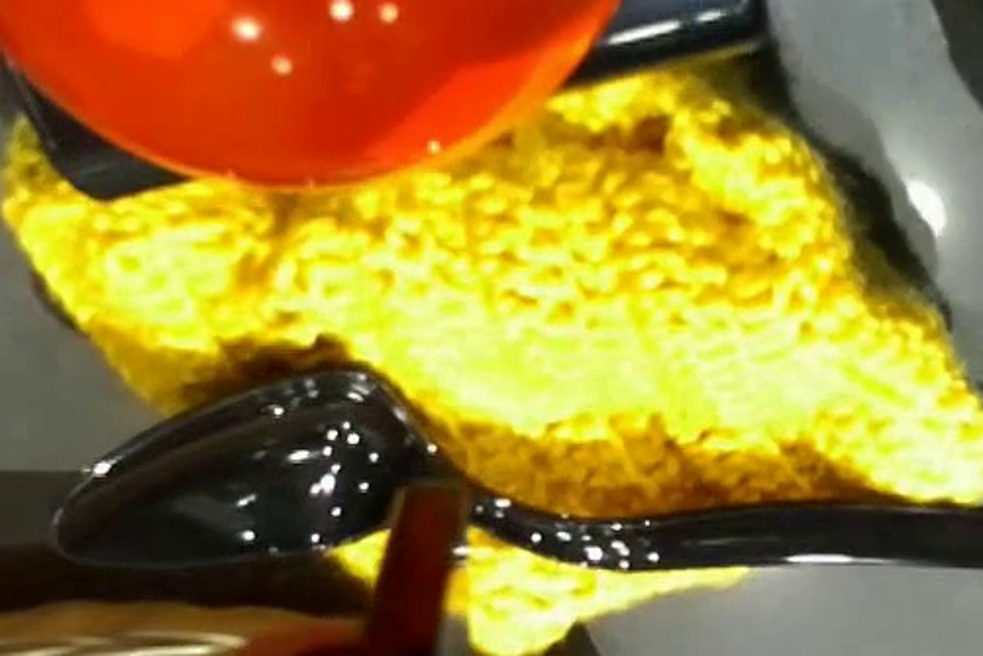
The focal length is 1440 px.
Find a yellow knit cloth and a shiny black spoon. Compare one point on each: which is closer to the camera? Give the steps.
Yellow knit cloth: pixel (605, 287), depth ≈ 25.2 cm
Shiny black spoon: pixel (265, 474), depth ≈ 29.1 cm
Depths: 25.2 < 29.1
Closer: yellow knit cloth
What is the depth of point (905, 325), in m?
0.28
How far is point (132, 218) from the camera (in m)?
0.26
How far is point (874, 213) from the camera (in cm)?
31.0
